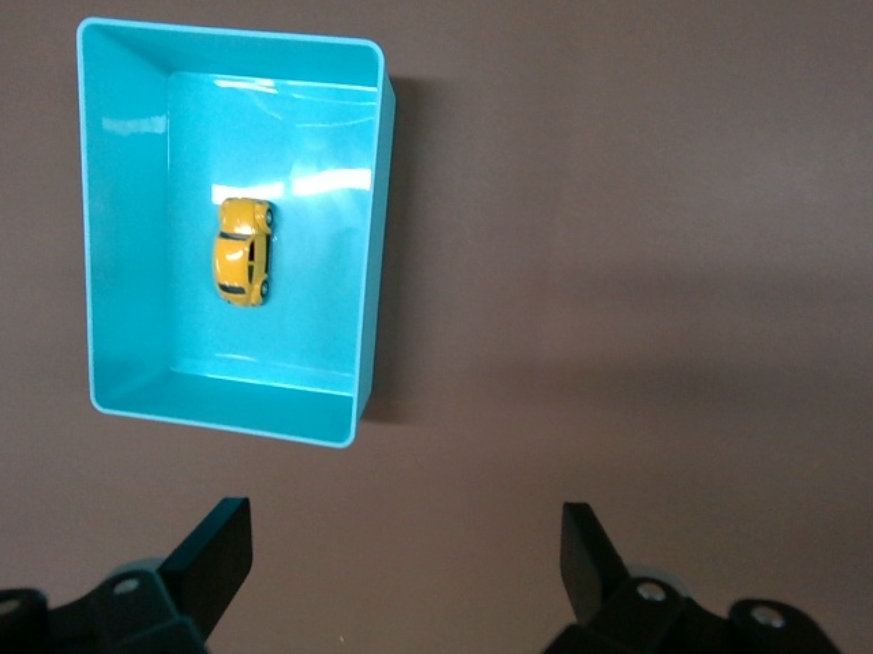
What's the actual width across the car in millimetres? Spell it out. Forty-nine millimetres
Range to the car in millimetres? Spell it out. Four hundred eighty-nine millimetres
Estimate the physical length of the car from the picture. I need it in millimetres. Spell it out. One hundred two millimetres
